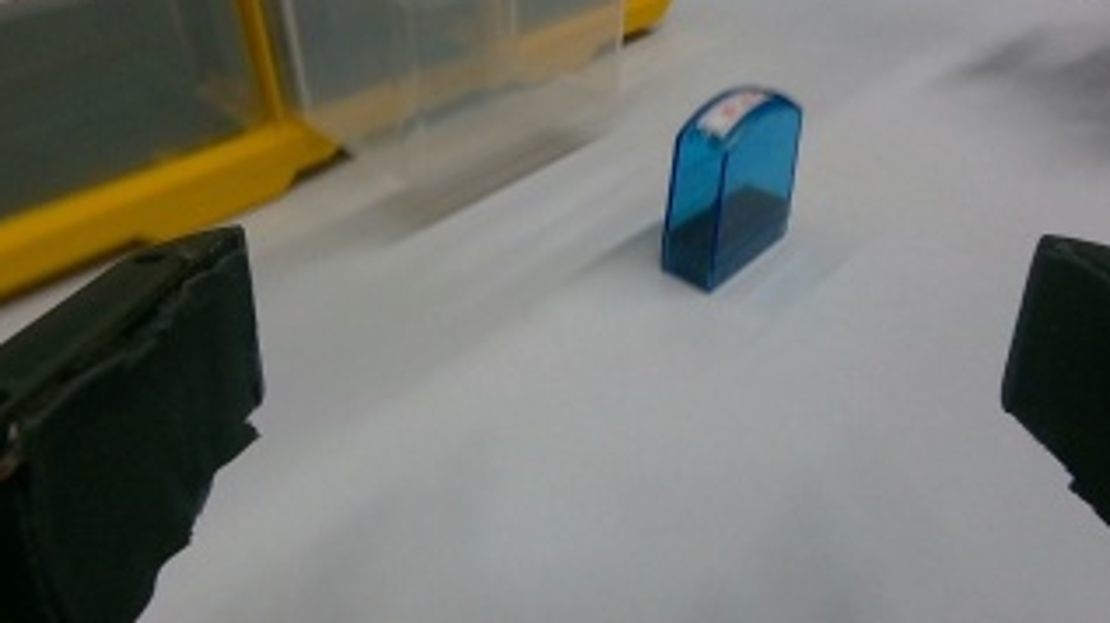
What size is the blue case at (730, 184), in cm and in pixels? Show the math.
Physical span ≈ 6.8 cm
Edge pixels: (718, 286), (743, 84)
Span in the image = sqrt((743 - 718)^2 + (286 - 84)^2) = 204 px
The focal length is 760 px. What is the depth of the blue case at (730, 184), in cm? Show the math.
Distance = focal length * physical span / span in the image = 760 * 6.8 / 204 = 25.3 cm
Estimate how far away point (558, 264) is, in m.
0.273
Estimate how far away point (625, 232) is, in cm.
28.9
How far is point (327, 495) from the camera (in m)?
0.193
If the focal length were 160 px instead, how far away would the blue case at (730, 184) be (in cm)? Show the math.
Distance = focal length * physical span / span in the image = 160 * 6.8 / 204 = 5.3 cm
